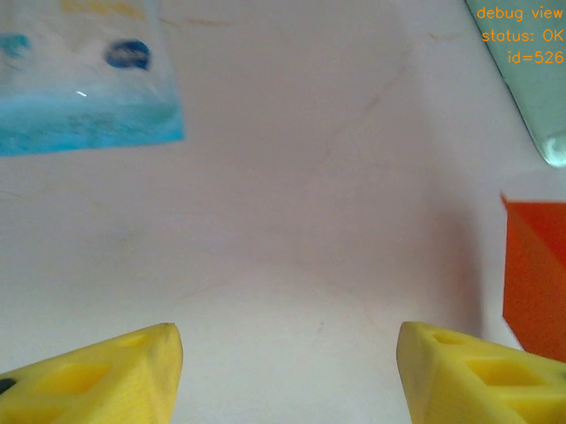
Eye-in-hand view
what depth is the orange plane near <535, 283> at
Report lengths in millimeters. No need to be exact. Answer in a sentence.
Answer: From where the picture was taken, the orange plane near <535, 283> is about 237 mm away.
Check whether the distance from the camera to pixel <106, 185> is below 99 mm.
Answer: No.
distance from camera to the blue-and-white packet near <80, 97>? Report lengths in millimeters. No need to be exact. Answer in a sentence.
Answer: The distance from the camera to the blue-and-white packet near <80, 97> is 177 mm.
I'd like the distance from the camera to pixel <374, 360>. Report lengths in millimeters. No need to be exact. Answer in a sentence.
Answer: Pixel <374, 360> appears at a camera distance of 249 mm.
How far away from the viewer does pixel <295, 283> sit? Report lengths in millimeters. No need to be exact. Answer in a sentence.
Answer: In this image, the depth of pixel <295, 283> is roughly 227 mm.
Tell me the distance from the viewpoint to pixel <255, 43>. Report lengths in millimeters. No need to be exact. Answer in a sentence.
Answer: Pixel <255, 43> is at a depth of 228 mm.
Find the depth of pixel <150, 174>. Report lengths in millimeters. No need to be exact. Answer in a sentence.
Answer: Pixel <150, 174> lies at roughly 194 mm from the camera.
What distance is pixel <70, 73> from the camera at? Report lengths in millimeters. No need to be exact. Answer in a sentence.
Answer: The distance from the camera to pixel <70, 73> is 174 mm.
